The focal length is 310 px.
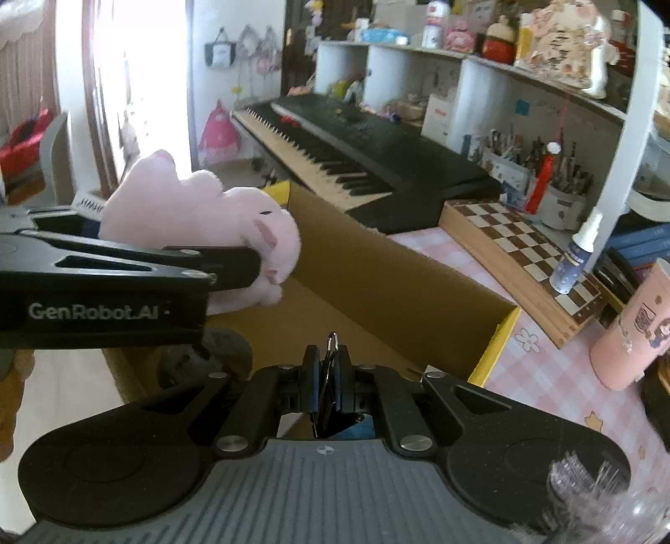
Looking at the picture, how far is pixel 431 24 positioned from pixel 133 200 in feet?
2.73

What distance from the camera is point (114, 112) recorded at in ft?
6.80

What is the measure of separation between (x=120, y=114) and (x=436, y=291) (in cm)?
331.4

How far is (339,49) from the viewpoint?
1.03 meters

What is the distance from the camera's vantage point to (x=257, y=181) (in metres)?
2.22

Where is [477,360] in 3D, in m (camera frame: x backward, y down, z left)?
(-0.219, 0.065, -0.120)

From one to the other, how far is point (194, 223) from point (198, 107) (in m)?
2.37

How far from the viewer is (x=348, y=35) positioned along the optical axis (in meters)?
0.95

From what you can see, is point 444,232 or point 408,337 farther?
point 444,232

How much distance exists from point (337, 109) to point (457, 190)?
0.57m

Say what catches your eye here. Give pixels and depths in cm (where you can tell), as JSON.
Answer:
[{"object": "open cardboard box", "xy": [377, 275], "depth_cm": 26.2}, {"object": "pink cup", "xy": [632, 334]}, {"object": "binder clip", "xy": [330, 376]}]

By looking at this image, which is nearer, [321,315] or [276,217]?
[276,217]

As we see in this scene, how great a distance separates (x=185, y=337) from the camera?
0.244 ft

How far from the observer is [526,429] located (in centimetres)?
5.3

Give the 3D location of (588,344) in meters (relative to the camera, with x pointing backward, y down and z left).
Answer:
(-0.307, 0.091, -0.365)

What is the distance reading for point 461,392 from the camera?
76 millimetres

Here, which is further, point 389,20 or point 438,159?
point 389,20

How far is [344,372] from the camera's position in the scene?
0.10 m
